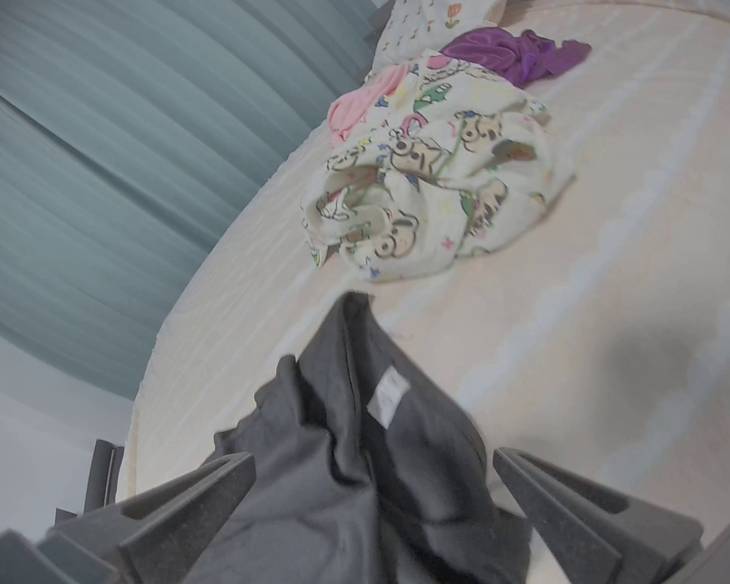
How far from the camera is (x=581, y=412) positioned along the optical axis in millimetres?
84

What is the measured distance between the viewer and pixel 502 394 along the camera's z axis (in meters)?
0.11

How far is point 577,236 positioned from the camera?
0.411 feet

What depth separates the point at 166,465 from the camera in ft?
1.02

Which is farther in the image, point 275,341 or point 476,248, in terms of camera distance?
point 275,341

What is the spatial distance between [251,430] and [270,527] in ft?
0.28

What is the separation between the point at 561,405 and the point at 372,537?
10.1 cm

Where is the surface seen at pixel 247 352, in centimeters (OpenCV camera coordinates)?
(-14.8, 7.3, 30.6)

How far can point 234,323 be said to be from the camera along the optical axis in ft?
1.28

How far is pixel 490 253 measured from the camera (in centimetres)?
16.0

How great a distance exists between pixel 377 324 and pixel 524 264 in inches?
4.07

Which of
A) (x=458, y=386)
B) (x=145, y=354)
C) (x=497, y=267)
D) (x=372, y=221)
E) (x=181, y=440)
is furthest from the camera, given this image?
(x=145, y=354)

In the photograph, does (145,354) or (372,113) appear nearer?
(372,113)

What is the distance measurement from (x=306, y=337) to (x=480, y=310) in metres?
0.15

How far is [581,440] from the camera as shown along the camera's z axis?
3.08 inches

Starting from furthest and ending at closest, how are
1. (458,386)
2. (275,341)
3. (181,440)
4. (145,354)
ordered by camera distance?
(145,354), (181,440), (275,341), (458,386)

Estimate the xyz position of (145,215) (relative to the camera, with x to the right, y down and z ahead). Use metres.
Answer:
(-1.224, -0.462, 1.198)

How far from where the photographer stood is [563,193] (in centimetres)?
14.5

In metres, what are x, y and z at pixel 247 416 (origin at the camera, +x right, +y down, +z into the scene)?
(-0.112, 0.114, 0.217)

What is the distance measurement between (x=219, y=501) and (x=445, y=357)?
0.13m

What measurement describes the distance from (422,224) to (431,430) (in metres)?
0.13

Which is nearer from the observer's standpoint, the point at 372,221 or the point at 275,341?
the point at 372,221

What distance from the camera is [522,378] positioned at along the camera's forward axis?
4.31 inches
